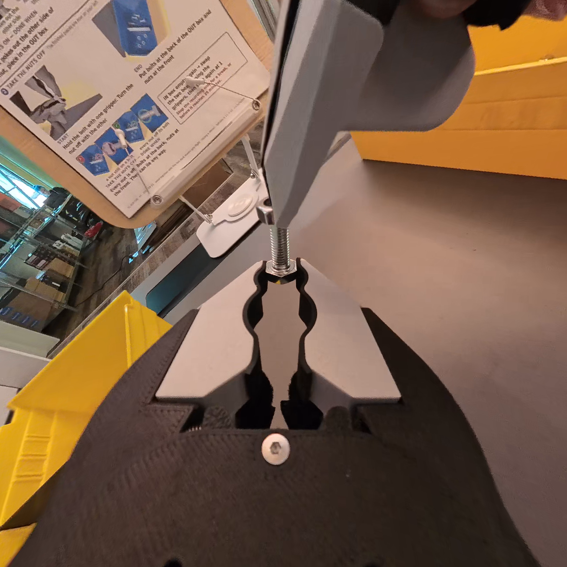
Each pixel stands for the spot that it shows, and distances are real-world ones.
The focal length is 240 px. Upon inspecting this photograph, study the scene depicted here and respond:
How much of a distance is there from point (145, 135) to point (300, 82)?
35.1 cm

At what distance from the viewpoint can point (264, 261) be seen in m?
0.132

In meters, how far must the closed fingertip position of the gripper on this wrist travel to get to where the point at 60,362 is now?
0.356

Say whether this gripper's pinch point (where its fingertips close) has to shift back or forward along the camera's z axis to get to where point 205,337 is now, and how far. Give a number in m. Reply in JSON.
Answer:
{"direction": "back", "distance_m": 0.071}

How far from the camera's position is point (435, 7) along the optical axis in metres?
0.058

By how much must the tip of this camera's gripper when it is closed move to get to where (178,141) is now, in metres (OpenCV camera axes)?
(-0.144, -0.181, 0.175)

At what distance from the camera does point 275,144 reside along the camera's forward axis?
0.255ft

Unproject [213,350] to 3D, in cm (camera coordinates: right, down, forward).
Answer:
(-2.3, 2.2, 7.8)

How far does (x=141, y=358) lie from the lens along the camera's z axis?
0.075m

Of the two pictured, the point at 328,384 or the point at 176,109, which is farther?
the point at 176,109

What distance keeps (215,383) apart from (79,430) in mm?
422

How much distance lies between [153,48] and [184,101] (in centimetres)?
6.0

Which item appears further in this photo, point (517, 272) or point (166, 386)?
point (517, 272)

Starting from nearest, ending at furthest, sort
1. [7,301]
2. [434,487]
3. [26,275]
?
1. [434,487]
2. [7,301]
3. [26,275]

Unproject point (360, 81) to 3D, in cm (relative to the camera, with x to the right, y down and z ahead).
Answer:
(1.9, -5.0, 5.9)

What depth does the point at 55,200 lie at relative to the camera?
486.6 centimetres

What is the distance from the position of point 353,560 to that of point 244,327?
0.061 meters

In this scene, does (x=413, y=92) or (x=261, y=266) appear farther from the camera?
(x=261, y=266)

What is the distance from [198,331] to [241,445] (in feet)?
0.143

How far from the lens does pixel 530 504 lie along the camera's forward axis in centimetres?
13.1

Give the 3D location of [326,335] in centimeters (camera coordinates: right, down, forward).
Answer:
(1.5, 1.8, 8.3)

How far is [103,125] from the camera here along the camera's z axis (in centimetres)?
30.4

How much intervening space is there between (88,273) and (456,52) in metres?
4.697

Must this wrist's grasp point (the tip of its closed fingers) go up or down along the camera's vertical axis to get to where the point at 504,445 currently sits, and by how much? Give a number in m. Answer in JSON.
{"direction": "down", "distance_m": 0.115}

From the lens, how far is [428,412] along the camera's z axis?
0.060 meters

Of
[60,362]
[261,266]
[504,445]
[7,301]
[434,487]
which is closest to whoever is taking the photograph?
[434,487]

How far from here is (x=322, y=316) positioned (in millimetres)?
91
